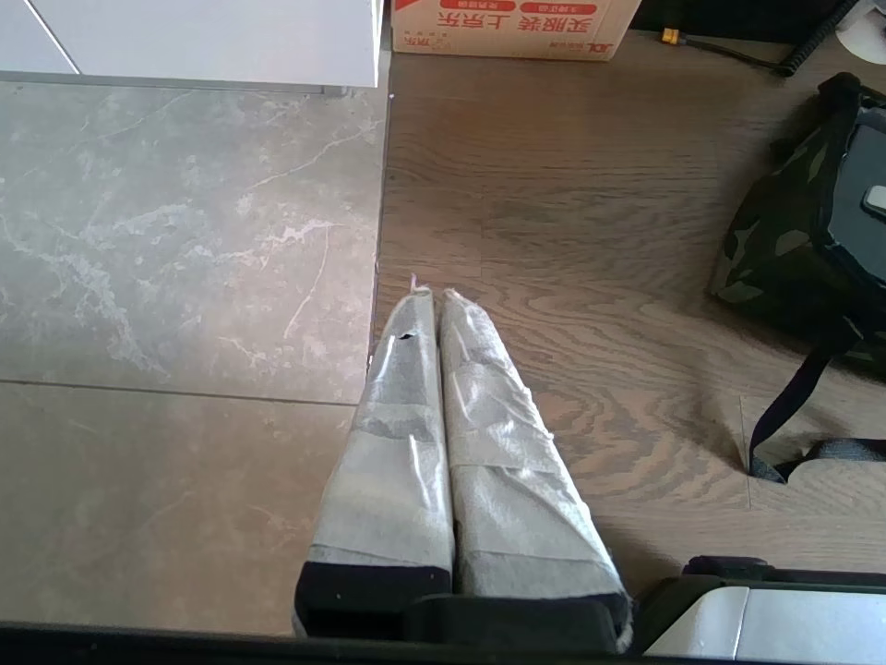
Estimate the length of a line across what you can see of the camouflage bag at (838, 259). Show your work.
Actual span ≈ 43.4 cm
Edge pixels: (838, 75), (838, 457)
Span in the image = 457 - 75 = 382 px
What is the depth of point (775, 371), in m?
0.702
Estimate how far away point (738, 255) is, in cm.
69.4
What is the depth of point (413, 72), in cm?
81.7
